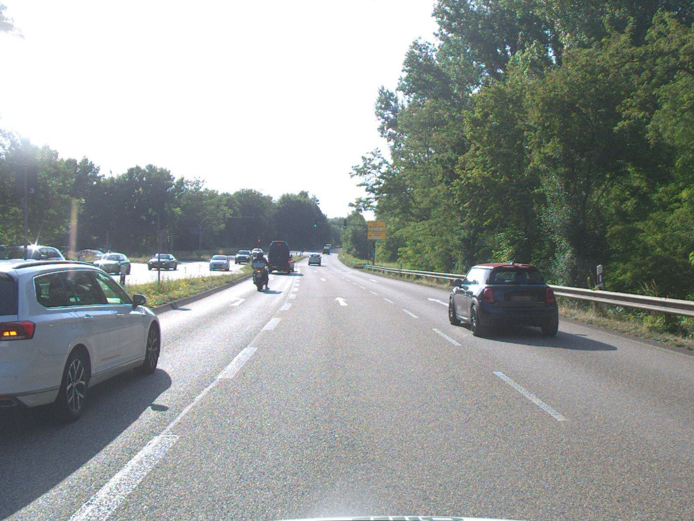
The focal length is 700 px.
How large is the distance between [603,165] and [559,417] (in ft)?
58.2

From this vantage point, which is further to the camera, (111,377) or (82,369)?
(111,377)

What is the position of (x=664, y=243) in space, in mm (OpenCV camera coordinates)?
(14237, -736, 30933)

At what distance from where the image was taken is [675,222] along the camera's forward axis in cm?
3018

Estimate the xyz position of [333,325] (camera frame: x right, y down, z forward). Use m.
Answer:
(-0.30, 1.43, 16.17)

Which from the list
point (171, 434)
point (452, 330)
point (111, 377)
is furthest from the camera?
point (452, 330)

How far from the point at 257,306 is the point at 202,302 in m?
3.03

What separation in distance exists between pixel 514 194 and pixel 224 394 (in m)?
26.4

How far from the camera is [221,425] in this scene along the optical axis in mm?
6517

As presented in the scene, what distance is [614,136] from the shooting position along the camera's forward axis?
2267 cm

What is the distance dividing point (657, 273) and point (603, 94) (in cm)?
1337

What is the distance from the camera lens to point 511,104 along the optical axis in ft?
111

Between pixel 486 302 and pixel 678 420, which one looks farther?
pixel 486 302

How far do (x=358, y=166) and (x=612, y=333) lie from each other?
55981mm

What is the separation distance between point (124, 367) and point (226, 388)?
119cm

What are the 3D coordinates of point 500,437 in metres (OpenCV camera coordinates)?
(1.33, 1.47, 6.06)

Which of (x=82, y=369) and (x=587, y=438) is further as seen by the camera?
(x=82, y=369)

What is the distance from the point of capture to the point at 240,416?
6.79m

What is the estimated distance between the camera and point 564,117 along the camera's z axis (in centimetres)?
2374

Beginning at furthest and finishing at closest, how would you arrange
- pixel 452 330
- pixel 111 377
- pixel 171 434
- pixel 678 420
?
pixel 452 330, pixel 111 377, pixel 678 420, pixel 171 434

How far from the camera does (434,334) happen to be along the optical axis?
1447 cm

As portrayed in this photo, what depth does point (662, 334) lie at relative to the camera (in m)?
13.9

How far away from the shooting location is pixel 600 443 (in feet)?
19.3
